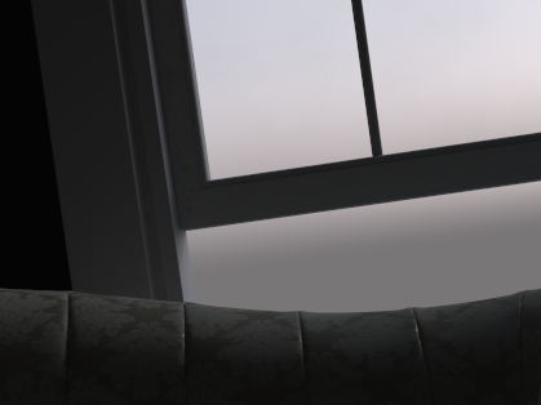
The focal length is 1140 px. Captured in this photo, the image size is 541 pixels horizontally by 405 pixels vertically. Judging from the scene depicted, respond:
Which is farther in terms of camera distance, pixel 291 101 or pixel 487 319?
pixel 291 101

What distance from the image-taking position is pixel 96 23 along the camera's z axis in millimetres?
2606

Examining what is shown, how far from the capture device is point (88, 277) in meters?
2.59

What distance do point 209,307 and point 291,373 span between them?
0.26m

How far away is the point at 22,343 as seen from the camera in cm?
202

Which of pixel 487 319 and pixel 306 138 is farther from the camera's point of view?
pixel 306 138

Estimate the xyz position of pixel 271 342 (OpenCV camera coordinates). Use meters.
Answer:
(0.00, 0.25, 2.03)

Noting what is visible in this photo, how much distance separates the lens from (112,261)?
2583 millimetres

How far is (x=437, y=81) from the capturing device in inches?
101

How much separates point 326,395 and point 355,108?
33.6 inches

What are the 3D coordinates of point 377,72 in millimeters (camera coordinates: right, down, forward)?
(241, -291, 2584)

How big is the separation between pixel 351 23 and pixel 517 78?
1.28 feet

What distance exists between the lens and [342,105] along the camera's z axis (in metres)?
2.60

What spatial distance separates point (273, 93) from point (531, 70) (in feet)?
1.91

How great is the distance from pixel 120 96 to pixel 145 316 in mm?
666

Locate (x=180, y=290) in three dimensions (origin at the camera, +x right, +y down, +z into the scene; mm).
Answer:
(-200, 198, 2581)

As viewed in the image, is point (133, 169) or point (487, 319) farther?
point (133, 169)

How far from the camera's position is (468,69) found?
2543mm

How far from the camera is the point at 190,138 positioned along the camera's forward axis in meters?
2.64

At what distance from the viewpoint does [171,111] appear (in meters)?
2.65

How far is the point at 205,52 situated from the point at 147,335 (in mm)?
848
